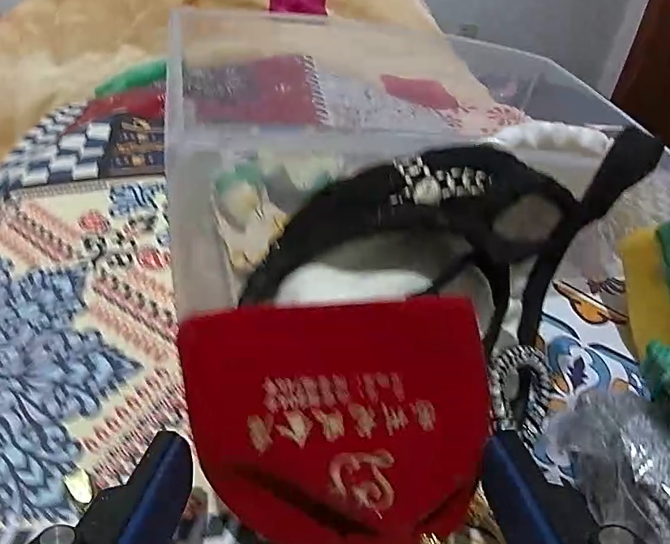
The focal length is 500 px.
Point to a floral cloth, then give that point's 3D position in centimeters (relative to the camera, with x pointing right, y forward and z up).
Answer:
(249, 210), at (-2.5, 14.8, 1.9)

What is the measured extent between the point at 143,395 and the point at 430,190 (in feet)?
0.36

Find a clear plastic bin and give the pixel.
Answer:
(256, 63)

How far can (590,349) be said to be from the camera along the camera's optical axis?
0.20m

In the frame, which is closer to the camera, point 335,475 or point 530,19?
point 335,475

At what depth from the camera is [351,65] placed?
0.28 meters

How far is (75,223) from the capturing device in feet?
0.68

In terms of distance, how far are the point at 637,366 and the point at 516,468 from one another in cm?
15.5

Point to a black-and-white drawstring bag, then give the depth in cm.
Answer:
(434,210), 13.8 cm

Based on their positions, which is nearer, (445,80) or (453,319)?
(453,319)

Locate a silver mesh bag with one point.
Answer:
(646, 476)

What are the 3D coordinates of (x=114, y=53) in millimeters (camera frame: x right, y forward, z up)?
(-263, 516, 267)

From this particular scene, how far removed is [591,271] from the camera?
234 mm

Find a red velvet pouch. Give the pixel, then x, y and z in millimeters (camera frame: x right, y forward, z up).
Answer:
(338, 410), at (1, 108, -31)

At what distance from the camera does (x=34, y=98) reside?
1.472 ft

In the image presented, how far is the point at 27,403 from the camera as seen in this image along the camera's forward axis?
0.14 metres

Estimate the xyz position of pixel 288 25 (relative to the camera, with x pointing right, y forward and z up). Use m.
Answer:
(-0.026, 0.252, 0.137)

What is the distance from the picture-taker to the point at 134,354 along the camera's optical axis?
16.2 centimetres

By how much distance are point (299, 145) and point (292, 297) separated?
1.68 inches

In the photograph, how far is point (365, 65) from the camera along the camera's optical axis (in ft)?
0.93

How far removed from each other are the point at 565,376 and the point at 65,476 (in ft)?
0.62

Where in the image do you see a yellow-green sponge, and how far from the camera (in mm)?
(653,291), 191 mm
